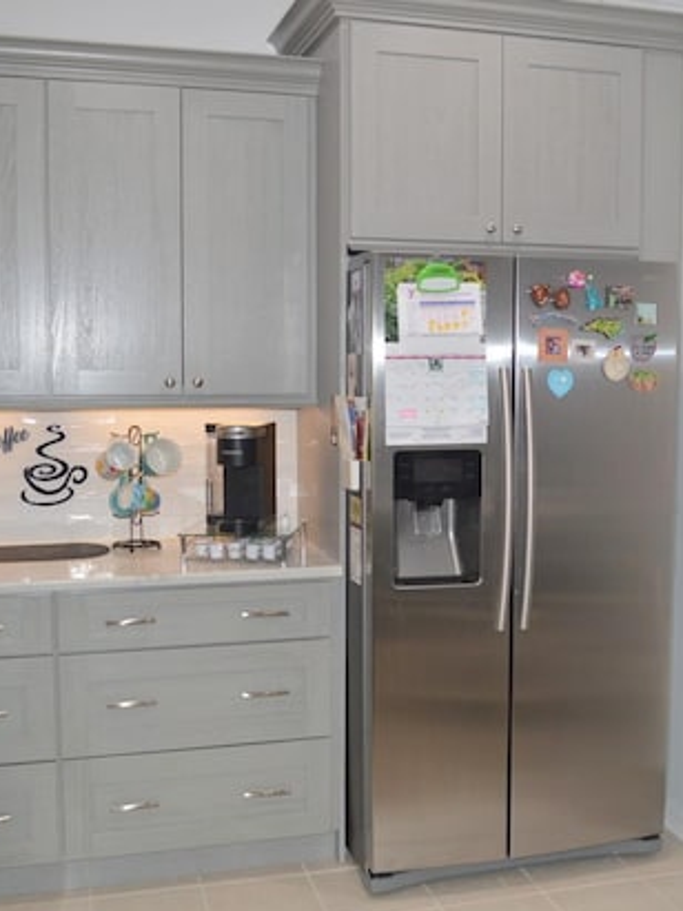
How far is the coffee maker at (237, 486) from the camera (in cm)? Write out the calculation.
Edge pixels: (241, 424), (241, 536)
True size ≈ 34.9 cm
Size in the image = 536 - 424 = 112 px
Focal length ≈ 1130 px
Depth = focal length · true size / size in the image = 1130 · 34.9 / 112 = 352.1 cm
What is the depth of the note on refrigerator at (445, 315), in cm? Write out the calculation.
Edge pixels: (396, 311), (484, 311)
True size ≈ 23.2 cm
Size in the image = 484 - 396 = 88 px
Depth = focal length · true size / size in the image = 1130 · 23.2 / 88 = 297.9 cm
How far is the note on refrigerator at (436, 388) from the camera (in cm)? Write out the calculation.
Edge pixels: (383, 392), (488, 392)
True size ≈ 28.2 cm
Size in the image = 488 - 383 = 105 px
Depth = focal length · true size / size in the image = 1130 · 28.2 / 105 = 303.5 cm
